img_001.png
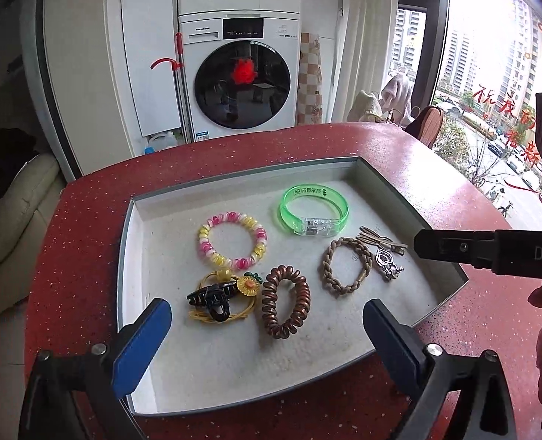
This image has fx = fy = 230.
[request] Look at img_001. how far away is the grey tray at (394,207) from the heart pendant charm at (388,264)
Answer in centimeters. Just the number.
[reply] 7.9
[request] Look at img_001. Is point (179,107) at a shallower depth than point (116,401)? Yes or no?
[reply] No.
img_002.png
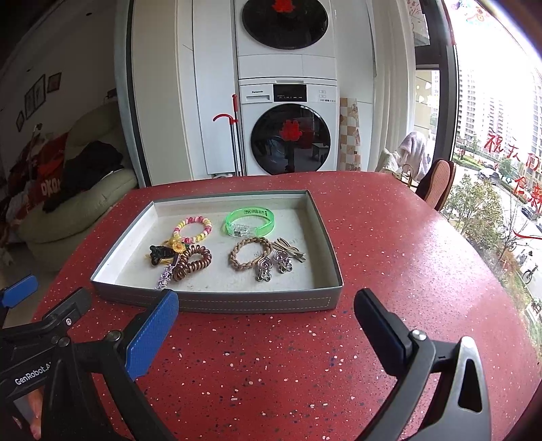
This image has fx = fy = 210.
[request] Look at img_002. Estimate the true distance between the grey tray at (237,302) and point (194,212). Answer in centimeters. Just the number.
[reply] 22.8
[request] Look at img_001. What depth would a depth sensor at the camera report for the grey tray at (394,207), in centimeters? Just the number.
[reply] 24.1
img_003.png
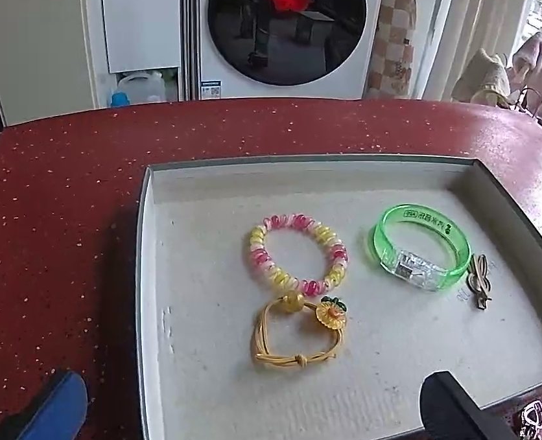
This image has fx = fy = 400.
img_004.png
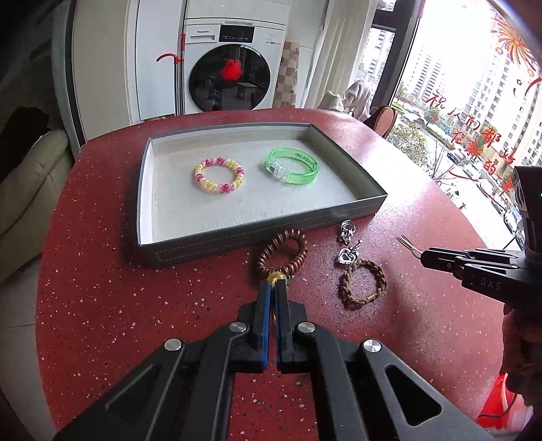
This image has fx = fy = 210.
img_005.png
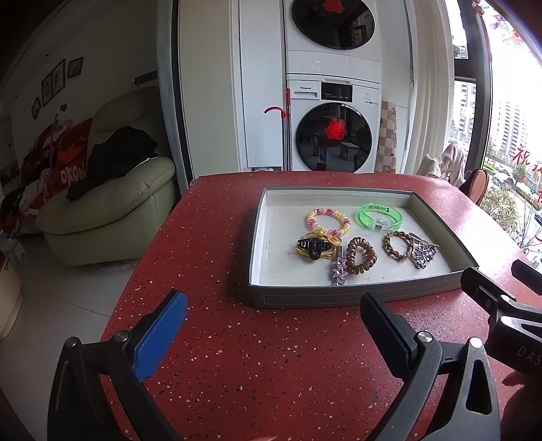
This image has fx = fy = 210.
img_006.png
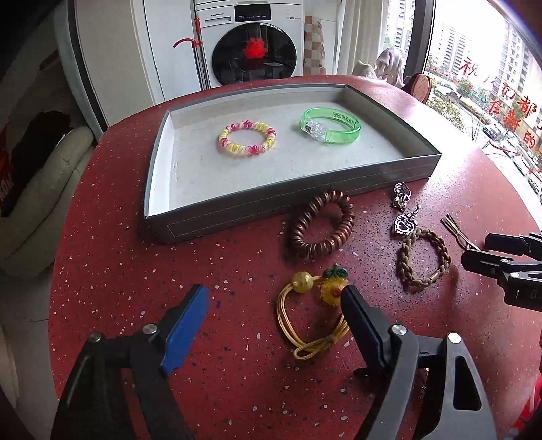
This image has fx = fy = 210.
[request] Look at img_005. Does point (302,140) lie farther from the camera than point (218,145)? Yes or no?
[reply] Yes.
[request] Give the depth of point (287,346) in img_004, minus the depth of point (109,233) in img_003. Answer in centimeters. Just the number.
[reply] -20.3
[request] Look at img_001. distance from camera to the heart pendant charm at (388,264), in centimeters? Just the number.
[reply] 19.7
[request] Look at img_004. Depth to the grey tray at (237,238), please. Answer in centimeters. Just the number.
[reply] 18.3
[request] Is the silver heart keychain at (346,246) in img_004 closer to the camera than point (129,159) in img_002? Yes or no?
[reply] Yes.
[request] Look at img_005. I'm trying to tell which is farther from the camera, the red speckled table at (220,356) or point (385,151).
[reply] point (385,151)
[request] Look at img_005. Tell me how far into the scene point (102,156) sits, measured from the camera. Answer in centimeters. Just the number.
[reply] 79.3
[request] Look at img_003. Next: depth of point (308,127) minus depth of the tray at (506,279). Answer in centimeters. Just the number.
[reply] 14.2
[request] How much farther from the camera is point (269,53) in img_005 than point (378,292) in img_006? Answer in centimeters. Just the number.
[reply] 74.7
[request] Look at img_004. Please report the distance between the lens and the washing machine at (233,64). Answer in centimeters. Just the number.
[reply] 88.6
